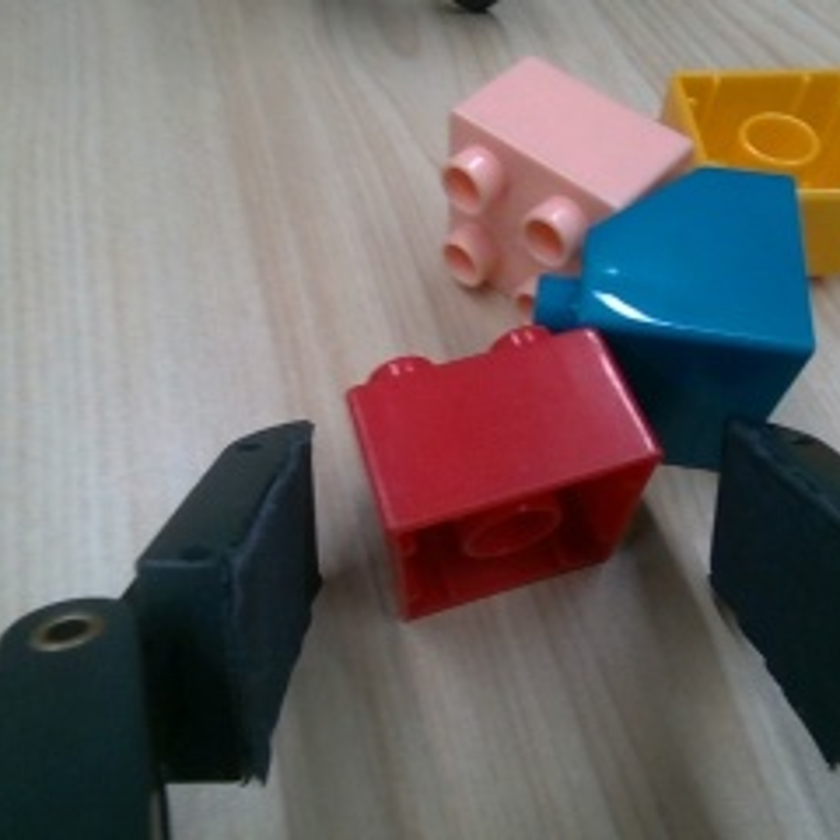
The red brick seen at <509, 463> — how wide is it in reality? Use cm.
3.2
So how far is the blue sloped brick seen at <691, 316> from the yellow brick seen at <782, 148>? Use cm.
5.6
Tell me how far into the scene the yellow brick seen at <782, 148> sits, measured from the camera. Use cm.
12.9
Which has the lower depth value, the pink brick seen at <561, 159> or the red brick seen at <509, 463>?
red brick
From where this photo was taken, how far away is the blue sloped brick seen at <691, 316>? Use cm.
9.4
